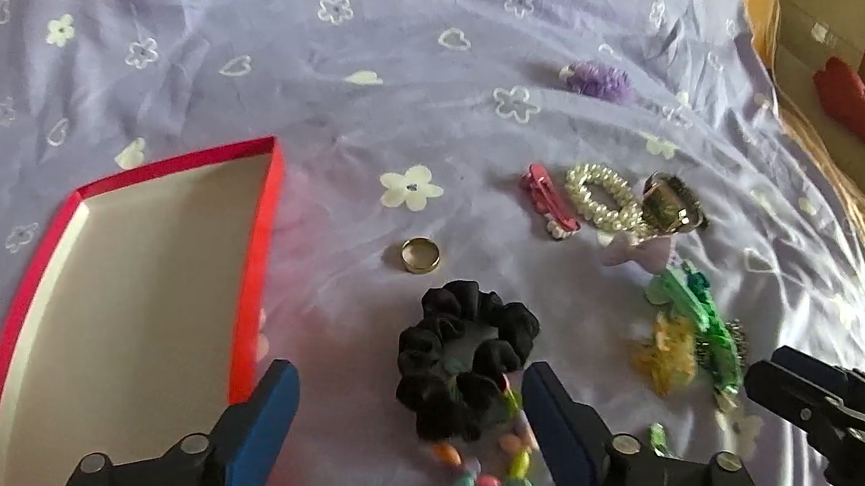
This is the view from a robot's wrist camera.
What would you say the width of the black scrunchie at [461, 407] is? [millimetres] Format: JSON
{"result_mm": 50}
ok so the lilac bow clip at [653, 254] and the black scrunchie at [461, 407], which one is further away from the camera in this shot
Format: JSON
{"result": "lilac bow clip"}
